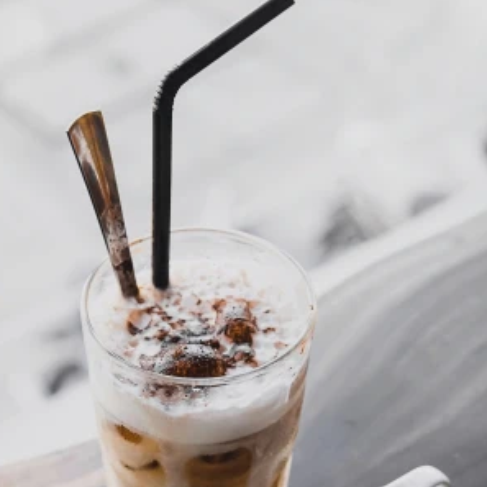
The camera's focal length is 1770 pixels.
Could you tell me how long the glass rim is in the real world? (Unit: inches) Number only. 3.2
